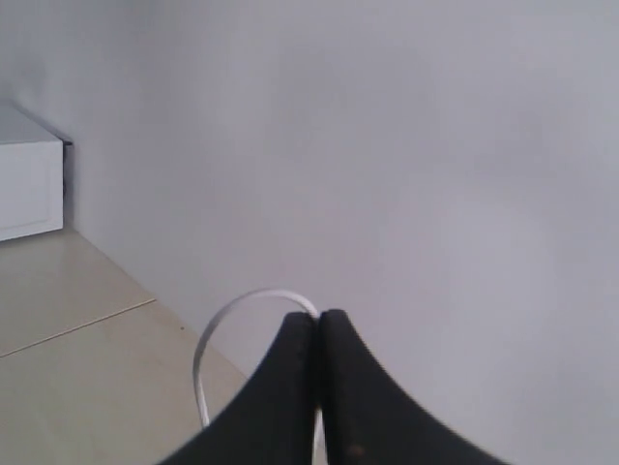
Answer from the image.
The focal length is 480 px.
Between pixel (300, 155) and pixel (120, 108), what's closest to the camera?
pixel (300, 155)
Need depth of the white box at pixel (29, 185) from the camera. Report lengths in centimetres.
113.1
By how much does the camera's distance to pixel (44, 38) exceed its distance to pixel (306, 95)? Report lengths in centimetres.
49.1
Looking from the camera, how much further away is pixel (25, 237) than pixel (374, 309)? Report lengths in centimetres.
52.6
